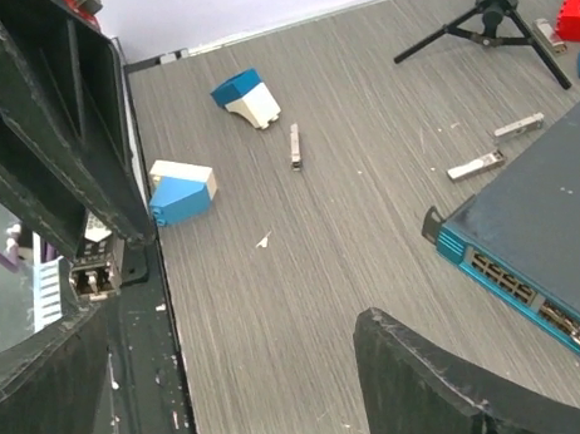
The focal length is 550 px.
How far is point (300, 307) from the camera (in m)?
0.485
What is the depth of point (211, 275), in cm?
51.9
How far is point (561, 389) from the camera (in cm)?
41.2
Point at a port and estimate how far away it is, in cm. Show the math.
Location: (485, 266)
Edges: (471, 257), (532, 299)
Apparent size = √((532 - 471)² + (299 - 257)²) = 74 px
True size ≈ 5.7 cm
Distance = focal length · true size / apparent size = 550 · 5.7 / 74 = 42.4 cm
